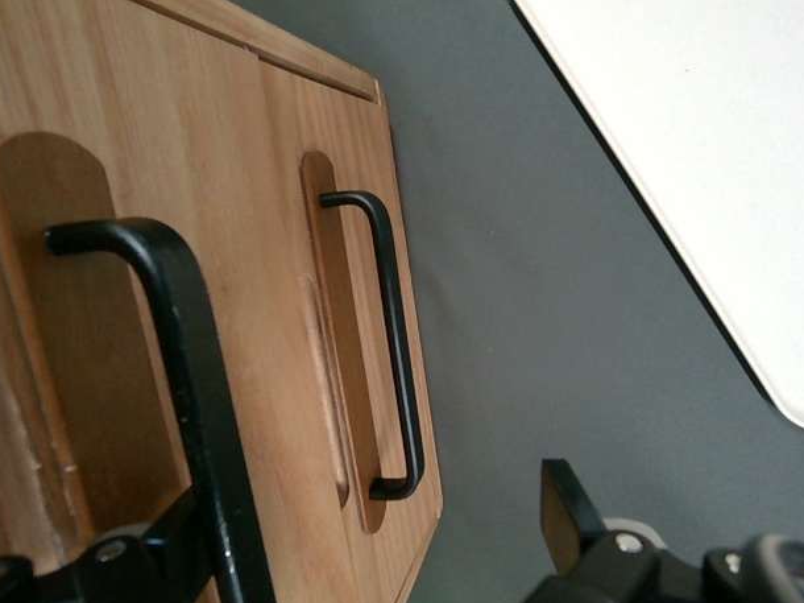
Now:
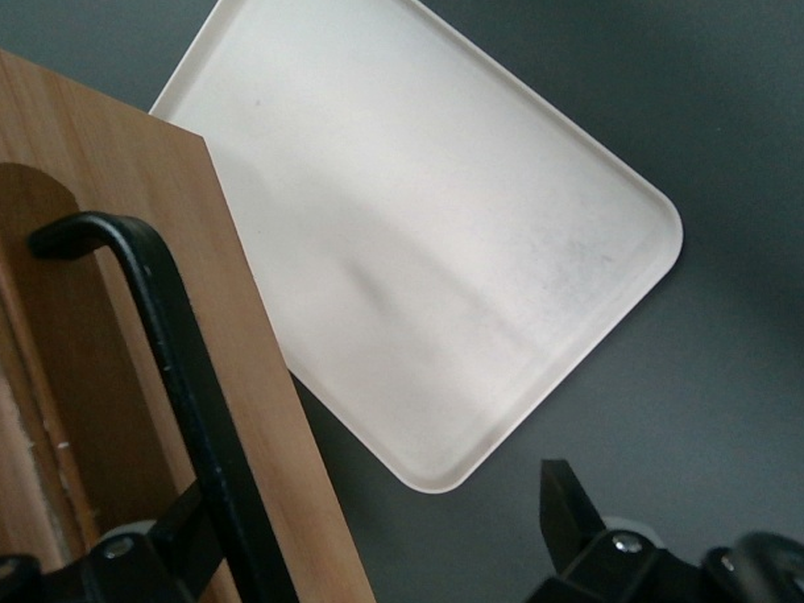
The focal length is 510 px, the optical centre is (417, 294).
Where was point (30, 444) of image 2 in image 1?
moved
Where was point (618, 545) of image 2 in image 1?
on the gripper
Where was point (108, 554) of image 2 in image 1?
on the gripper
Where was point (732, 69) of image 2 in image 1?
out of view
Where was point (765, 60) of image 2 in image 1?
out of view
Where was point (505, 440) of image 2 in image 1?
out of view
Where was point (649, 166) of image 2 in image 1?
out of view
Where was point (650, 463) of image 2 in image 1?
out of view
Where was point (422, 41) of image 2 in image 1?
out of view
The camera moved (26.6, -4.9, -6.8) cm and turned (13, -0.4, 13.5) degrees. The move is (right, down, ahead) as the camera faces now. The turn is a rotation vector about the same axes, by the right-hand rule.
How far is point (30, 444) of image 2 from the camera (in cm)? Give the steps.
Same point in image 1: it moved, so can't triangulate
Estimated depth ≈ 12.2 cm
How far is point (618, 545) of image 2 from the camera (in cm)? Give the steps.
Same point in image 1: it moves with the camera, so can't triangulate
Estimated depth ≈ 9.4 cm
